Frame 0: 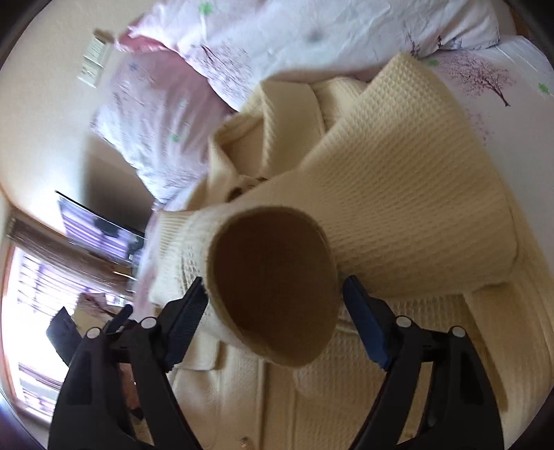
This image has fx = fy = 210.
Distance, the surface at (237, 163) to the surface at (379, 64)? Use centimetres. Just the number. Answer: 26.5
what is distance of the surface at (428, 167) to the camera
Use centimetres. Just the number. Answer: 10.5
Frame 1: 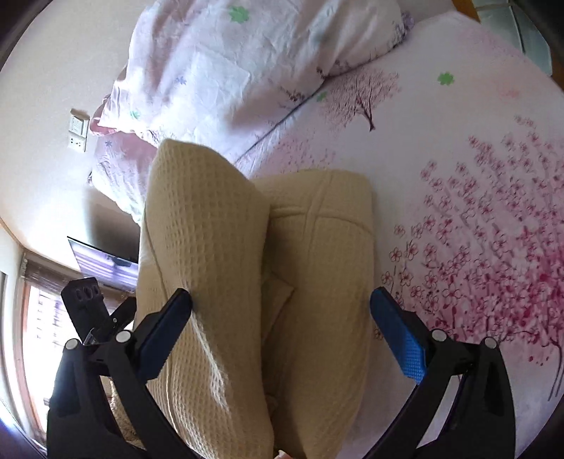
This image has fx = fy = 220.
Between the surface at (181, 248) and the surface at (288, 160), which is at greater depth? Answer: surface at (288, 160)
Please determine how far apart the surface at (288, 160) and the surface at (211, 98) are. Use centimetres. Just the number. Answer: 15.0
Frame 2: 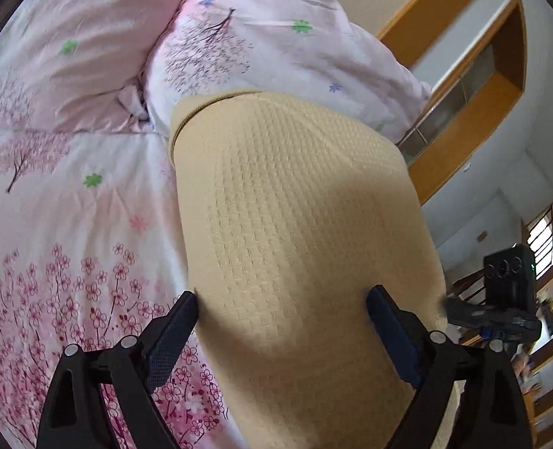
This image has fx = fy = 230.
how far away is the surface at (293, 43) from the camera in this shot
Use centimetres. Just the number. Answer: 23.5
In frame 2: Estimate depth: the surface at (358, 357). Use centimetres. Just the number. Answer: 8.8
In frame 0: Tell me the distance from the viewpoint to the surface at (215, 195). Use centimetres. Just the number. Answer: 31.8
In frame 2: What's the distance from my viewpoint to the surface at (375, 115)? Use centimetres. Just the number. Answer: 35.4
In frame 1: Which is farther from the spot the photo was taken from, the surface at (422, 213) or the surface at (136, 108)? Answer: surface at (136, 108)
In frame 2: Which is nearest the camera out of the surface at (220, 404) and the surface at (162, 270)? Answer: surface at (220, 404)
